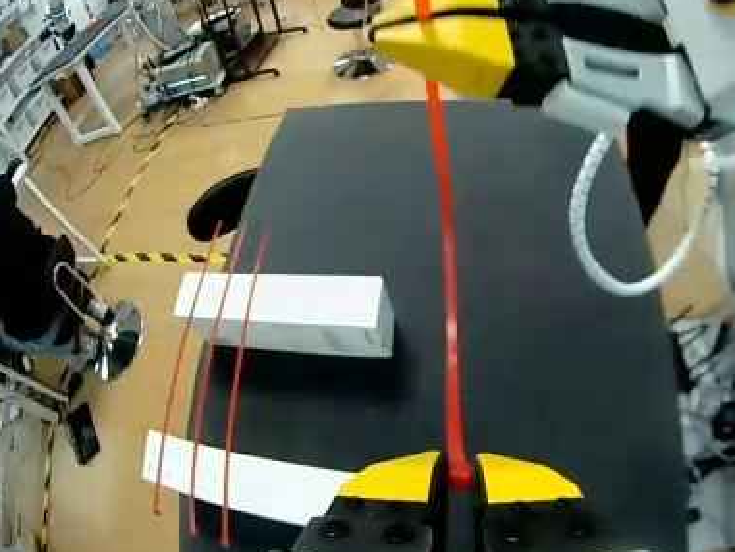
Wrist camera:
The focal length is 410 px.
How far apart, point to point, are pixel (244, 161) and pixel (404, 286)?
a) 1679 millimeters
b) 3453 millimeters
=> a
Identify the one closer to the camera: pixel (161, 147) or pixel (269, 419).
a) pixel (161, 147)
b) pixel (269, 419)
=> b
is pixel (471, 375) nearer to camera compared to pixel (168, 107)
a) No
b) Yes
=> b
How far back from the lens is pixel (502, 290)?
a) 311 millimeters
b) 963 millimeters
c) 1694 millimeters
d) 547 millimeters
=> d
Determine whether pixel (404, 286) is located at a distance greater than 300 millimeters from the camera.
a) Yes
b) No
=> a
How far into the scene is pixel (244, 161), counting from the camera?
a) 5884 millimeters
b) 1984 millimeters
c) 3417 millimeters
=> b
